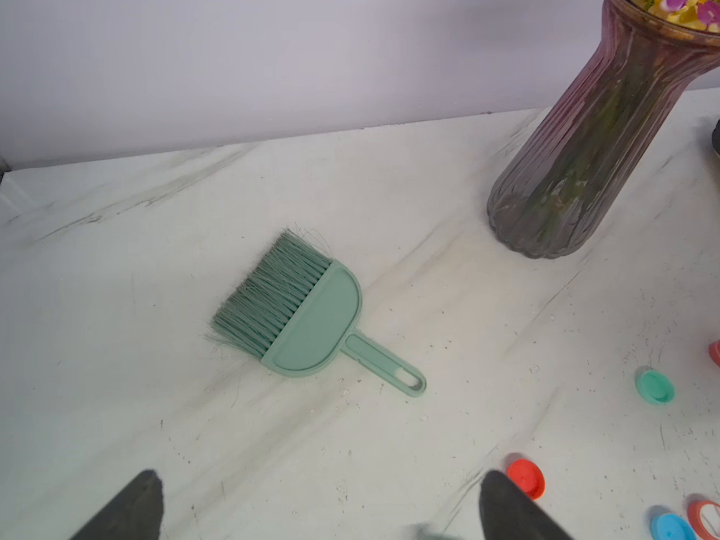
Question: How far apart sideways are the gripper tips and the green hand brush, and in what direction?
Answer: The horizontal offset in the image from the tool tip to the green hand brush is 36 mm to the left.

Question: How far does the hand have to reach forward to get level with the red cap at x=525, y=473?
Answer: The forward distance from the fingertips along the approach axis to the red cap at x=525, y=473 is 136 mm.

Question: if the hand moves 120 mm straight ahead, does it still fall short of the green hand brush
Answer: Yes.

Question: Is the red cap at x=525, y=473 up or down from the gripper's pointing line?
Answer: In the gripper's frame, the vertical direction toward the red cap at x=525, y=473 is down.

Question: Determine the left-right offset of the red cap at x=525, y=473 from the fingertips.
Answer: The arm's lateral step to align the jaws with the red cap at x=525, y=473 is 157 mm to the right.

